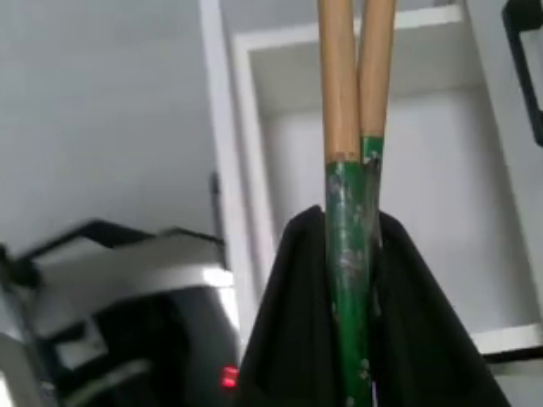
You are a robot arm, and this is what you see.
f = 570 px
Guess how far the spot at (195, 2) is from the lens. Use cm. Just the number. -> 111.2
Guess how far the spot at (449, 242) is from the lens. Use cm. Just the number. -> 57.5
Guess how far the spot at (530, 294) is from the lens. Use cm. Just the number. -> 54.1
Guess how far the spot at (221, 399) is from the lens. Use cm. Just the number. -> 70.9
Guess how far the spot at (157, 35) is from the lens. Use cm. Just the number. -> 110.0
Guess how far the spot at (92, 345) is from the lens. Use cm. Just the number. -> 76.9
